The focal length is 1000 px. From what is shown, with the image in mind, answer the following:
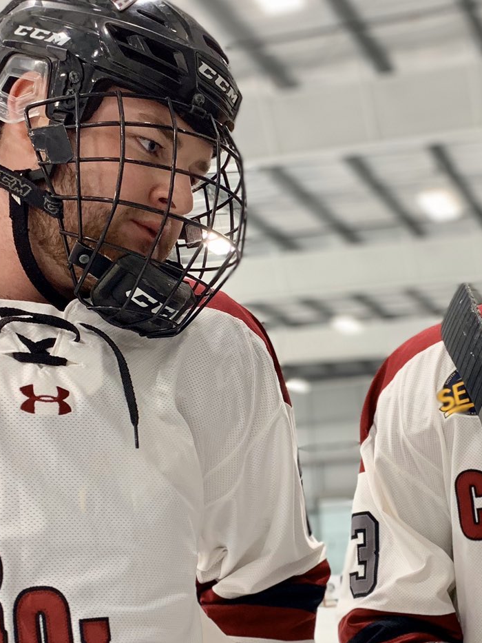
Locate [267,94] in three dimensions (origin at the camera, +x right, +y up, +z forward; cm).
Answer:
(20, 165, 745)

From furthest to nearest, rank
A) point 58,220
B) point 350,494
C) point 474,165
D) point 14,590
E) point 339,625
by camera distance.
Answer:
1. point 350,494
2. point 474,165
3. point 339,625
4. point 58,220
5. point 14,590

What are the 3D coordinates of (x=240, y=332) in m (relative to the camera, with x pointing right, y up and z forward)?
(0.00, -0.02, 1.35)

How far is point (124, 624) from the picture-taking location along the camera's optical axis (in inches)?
40.6

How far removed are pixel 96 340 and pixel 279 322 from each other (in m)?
14.7

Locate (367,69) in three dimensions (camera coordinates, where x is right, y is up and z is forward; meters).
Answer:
(0.96, 1.89, 7.65)

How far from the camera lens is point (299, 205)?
10343 millimetres

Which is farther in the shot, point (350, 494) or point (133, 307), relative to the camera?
point (350, 494)

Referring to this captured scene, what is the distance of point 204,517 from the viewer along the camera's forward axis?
1.30 metres

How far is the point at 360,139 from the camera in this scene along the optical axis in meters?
7.22

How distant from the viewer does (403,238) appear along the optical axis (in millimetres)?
11534

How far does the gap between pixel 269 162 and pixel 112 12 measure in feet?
20.6

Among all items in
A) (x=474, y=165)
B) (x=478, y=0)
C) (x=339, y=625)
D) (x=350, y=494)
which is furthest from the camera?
(x=350, y=494)

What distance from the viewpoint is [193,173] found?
122cm

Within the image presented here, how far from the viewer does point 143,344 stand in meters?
1.23

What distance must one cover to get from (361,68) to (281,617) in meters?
6.72

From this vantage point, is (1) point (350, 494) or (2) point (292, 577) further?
(1) point (350, 494)

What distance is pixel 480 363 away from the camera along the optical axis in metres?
1.21

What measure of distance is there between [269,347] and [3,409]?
1.50 ft

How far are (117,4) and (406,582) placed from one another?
806 mm

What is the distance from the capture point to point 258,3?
6.11 metres

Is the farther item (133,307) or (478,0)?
(478,0)

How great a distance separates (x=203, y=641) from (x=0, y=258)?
1.72 feet
